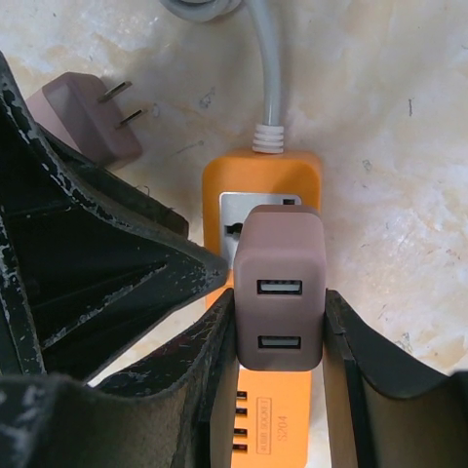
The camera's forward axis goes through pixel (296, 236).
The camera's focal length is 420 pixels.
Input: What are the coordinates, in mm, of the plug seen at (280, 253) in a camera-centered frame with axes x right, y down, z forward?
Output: [-4, 4, 113]
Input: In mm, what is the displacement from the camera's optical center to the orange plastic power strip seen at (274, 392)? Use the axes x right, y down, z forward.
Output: [-10, 73, 198]
